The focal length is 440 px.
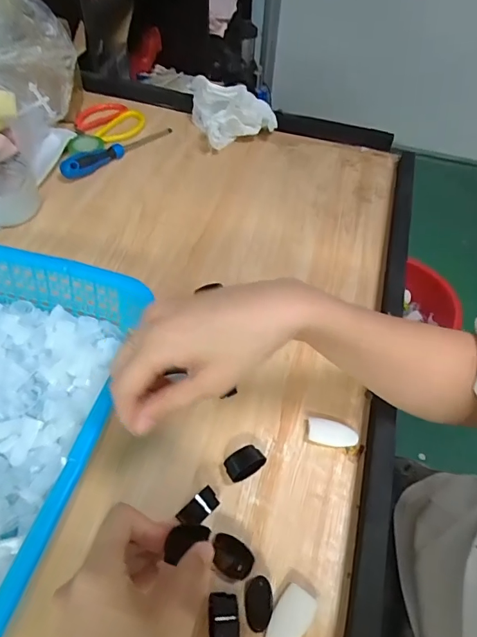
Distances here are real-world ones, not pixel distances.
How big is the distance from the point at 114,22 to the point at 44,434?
0.895 meters

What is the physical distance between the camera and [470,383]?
0.337m

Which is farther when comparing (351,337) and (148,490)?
(148,490)

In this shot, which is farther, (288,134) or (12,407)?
(288,134)

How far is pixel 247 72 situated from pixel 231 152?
0.992 m

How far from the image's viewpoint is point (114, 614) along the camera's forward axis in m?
0.215

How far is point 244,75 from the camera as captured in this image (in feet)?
4.765

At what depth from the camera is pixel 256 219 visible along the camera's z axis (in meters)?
0.562

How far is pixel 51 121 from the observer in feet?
2.227

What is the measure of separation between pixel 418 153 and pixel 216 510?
6.725 feet

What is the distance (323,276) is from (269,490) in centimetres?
25.2

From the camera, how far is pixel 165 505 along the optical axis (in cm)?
34.9

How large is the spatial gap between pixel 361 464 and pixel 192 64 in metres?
1.346

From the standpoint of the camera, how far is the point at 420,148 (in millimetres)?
1994

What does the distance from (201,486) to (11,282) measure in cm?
27.2

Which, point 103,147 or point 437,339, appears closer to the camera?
point 437,339

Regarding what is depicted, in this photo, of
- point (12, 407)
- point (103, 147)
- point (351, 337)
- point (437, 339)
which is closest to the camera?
point (351, 337)

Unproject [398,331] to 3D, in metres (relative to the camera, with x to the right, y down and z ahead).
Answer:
(0.118, 0.010, 0.322)

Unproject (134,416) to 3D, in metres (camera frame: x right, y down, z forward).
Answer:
(-0.065, 0.061, 0.271)

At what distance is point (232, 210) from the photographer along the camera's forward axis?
0.564 meters

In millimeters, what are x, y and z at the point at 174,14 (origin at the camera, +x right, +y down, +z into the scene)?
(-173, -821, 1180)

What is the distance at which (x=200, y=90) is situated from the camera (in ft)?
2.277

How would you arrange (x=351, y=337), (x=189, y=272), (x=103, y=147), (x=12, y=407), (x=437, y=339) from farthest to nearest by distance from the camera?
(x=103, y=147)
(x=189, y=272)
(x=12, y=407)
(x=437, y=339)
(x=351, y=337)
